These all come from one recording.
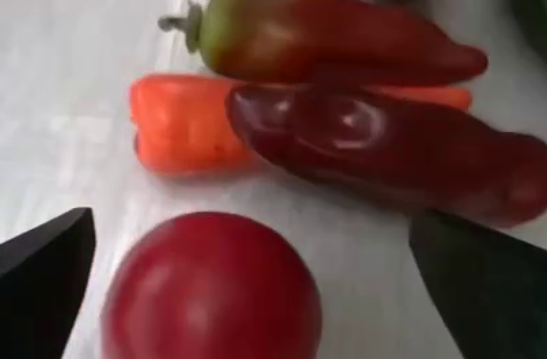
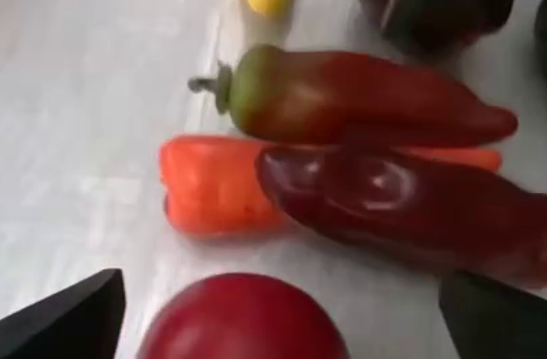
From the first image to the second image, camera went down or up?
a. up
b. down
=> a
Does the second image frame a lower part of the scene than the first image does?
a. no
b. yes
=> a
